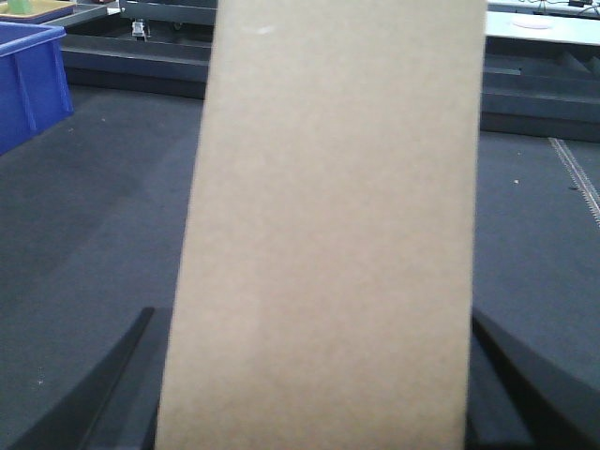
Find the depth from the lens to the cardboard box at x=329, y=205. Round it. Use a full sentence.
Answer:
Along the camera's viewing axis, the cardboard box at x=329, y=205 is 8 cm out.
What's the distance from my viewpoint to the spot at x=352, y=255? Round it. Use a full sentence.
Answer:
The camera sees the spot at x=352, y=255 at a depth of 8 cm.
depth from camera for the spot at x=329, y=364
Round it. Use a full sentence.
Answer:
From where the picture was taken, the spot at x=329, y=364 is about 8 cm away.
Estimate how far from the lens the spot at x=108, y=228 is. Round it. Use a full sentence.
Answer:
The distance between the lens and the spot at x=108, y=228 is 66 cm.
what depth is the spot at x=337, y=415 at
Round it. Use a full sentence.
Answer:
The range from the camera to the spot at x=337, y=415 is 8 cm.
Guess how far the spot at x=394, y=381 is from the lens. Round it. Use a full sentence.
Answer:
The distance between the camera and the spot at x=394, y=381 comes out to 8 cm.
